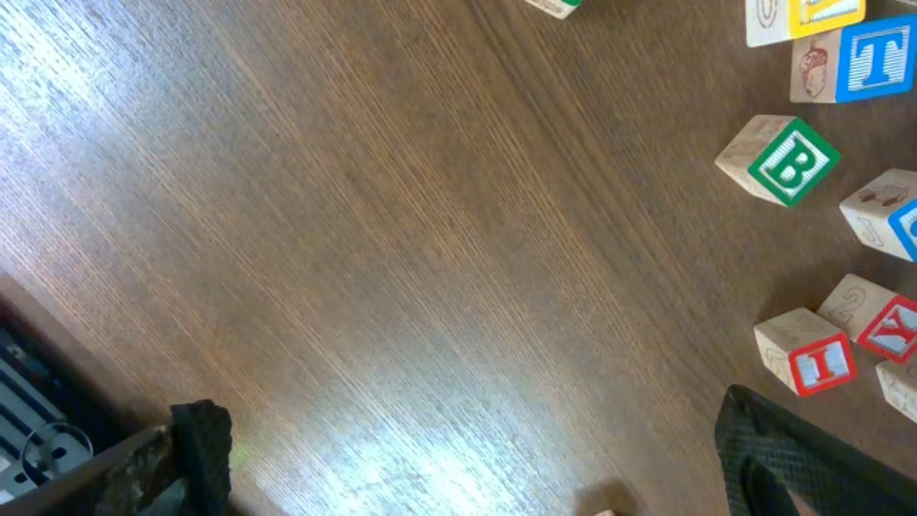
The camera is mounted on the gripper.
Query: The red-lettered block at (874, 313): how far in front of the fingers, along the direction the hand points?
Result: 12.8 cm
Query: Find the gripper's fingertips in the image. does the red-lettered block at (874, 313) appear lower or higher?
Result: higher
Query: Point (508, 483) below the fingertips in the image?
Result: yes
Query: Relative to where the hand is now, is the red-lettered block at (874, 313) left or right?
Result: right
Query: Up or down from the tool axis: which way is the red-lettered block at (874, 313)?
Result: down
